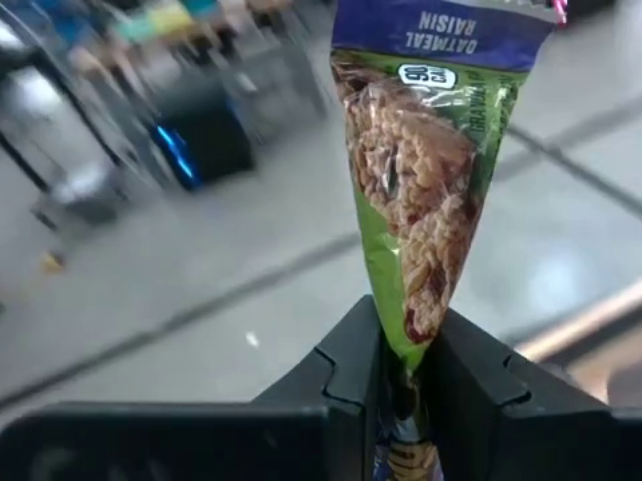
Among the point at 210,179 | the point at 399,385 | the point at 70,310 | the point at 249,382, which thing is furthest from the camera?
the point at 210,179

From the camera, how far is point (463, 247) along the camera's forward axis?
7.9 centimetres

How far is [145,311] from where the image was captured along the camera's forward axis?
7.296 feet

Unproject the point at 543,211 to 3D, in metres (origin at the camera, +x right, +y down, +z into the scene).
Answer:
(1.014, -0.131, 1.873)

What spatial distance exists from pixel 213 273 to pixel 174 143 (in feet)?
3.022

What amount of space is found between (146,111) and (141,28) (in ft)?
2.888

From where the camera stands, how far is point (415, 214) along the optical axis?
8.0cm

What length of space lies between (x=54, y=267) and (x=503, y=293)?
2.579 metres

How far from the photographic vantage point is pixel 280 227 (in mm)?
2397

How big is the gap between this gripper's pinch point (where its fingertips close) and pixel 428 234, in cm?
3.5

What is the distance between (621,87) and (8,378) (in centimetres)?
363.5

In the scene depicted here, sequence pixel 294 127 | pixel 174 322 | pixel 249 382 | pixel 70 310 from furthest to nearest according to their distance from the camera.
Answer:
pixel 294 127
pixel 70 310
pixel 174 322
pixel 249 382

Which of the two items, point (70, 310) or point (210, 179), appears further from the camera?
point (210, 179)

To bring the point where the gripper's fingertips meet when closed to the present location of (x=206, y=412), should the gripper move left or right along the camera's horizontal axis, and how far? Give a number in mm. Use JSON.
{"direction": "left", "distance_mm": 31}

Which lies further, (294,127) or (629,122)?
(294,127)

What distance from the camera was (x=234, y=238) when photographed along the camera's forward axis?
8.018ft

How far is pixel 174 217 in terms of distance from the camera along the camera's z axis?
279.5 centimetres

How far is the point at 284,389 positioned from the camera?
0.062 meters

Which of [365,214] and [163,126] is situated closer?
[365,214]

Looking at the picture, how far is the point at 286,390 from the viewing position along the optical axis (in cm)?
6.1

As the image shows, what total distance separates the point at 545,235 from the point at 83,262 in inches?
100.39

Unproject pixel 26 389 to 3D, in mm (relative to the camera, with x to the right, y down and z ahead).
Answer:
(-1310, 668, 2064)

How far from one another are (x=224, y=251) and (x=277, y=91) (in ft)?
4.023

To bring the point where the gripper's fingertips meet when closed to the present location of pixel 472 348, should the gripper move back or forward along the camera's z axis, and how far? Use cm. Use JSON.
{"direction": "back", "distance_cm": 3.5}

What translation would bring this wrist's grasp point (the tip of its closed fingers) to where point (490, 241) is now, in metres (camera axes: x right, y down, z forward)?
(0.723, -0.017, 1.730)

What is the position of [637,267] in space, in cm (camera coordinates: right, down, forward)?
(118.0, 10.2, 148.9)

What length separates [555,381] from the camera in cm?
6.0
